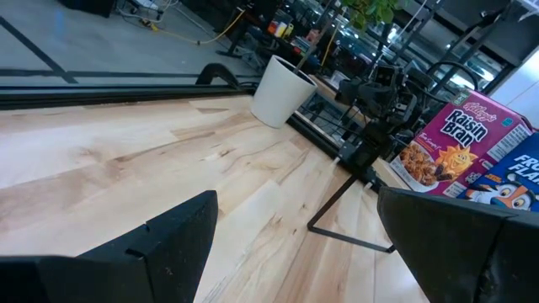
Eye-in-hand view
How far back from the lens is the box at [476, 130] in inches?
The camera sees the box at [476, 130] at a depth of 11.8 inches.

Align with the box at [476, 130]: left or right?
Relative to the end effector, the box at [476, 130] falls on the right.

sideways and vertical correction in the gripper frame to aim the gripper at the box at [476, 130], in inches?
The alignment correction needed for the box at [476, 130] in gripper coordinates is 8.5 inches right and 0.8 inches down.

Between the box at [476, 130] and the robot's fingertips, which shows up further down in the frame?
The robot's fingertips are further down in the frame.

